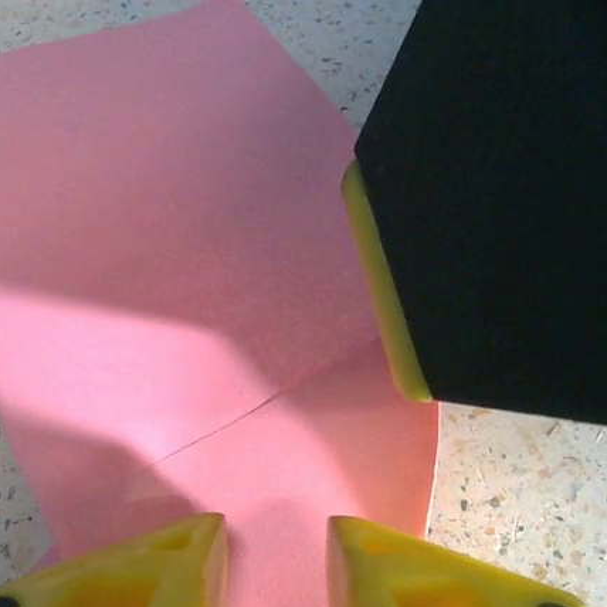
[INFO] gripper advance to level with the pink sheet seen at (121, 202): 8.5cm
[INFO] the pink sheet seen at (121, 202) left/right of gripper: Left
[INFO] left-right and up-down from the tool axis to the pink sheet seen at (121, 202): Left 4.3cm; up 3.7cm
